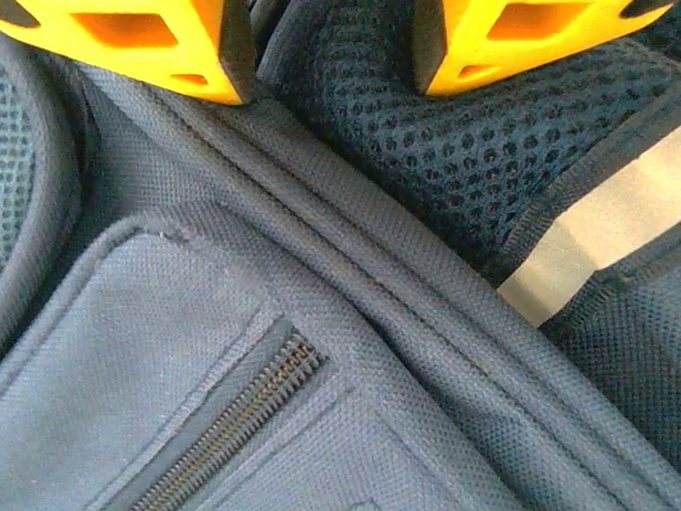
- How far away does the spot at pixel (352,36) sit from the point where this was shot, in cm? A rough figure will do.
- approx. 9 cm
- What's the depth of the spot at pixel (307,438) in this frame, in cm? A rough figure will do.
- approx. 8 cm
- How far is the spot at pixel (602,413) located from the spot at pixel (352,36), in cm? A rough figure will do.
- approx. 7 cm
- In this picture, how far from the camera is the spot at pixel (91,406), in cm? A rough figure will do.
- approx. 10 cm
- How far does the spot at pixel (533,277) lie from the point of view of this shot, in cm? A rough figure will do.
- approx. 9 cm
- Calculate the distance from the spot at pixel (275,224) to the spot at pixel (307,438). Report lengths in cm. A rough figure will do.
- approx. 4 cm
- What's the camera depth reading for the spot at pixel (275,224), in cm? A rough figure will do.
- approx. 8 cm
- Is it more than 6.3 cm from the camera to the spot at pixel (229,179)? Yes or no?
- yes
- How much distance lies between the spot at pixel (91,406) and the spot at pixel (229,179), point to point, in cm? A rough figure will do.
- approx. 6 cm
